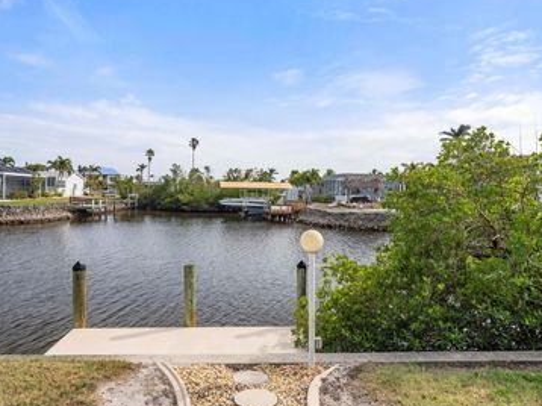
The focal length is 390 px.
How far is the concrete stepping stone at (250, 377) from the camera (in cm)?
427.0
